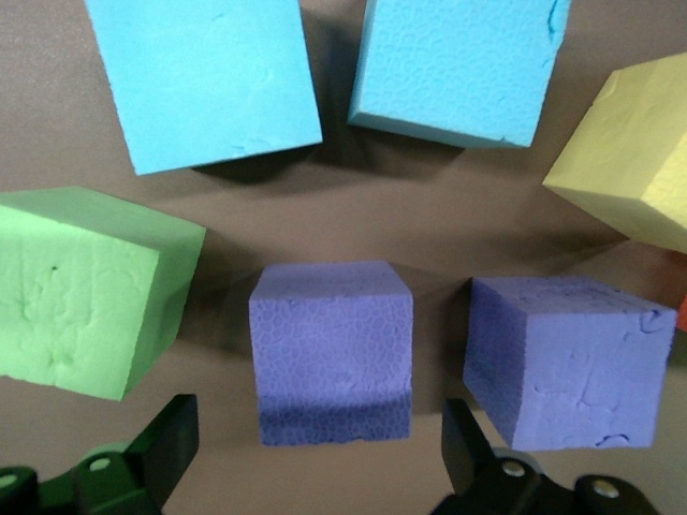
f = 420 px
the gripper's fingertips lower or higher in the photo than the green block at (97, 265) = Lower
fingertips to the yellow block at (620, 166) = 152 mm
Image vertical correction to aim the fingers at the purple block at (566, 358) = Up
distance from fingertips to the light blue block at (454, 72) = 134 mm
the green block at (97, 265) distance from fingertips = 99 mm
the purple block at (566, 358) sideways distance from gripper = Right by 94 mm
